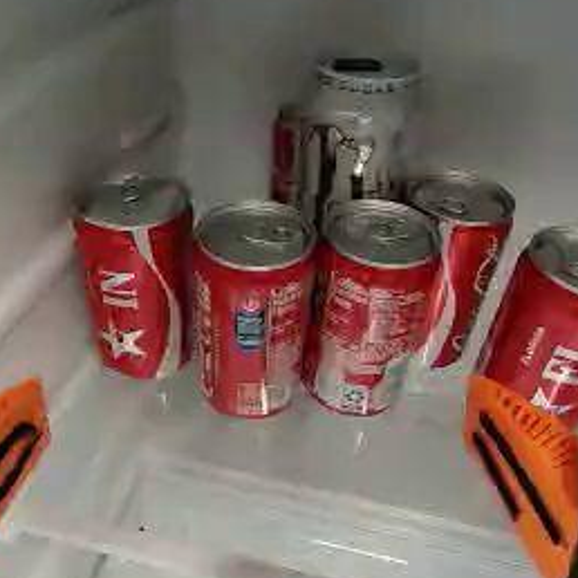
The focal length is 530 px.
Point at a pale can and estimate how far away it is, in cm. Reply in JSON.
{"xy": [135, 218], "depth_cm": 24.3}
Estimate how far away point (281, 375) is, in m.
0.254
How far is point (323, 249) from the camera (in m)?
0.244
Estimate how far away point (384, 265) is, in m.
0.226
